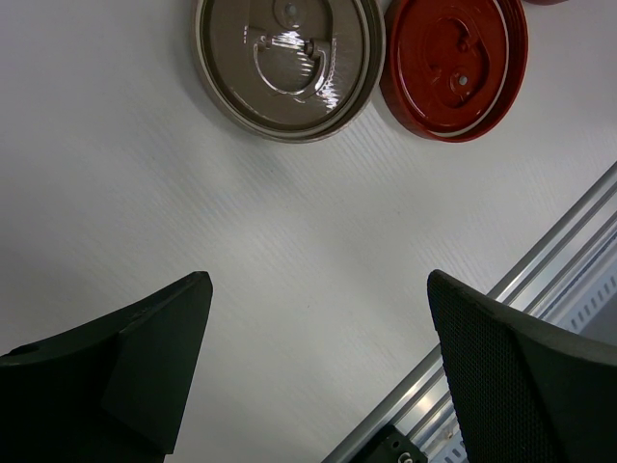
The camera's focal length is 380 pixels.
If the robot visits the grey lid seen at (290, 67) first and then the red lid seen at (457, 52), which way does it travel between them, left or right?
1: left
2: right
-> 2
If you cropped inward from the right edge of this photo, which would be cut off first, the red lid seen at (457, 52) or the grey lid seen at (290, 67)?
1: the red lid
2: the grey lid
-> 1
